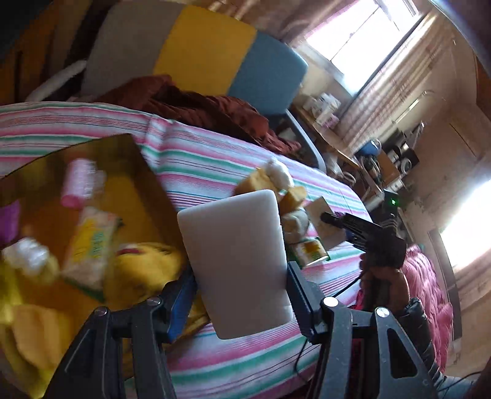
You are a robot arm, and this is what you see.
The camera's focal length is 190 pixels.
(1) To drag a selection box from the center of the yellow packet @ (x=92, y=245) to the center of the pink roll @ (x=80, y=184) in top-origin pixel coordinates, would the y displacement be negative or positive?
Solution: Negative
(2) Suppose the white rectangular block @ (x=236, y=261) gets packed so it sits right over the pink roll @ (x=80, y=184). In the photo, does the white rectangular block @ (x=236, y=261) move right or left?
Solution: Left
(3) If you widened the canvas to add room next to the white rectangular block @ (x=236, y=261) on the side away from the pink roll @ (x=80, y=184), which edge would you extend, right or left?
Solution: Right
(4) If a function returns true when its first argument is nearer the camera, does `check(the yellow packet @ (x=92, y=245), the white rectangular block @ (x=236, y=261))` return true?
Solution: No
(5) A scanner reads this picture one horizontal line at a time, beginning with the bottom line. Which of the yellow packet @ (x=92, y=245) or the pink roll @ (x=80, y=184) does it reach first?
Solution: The yellow packet
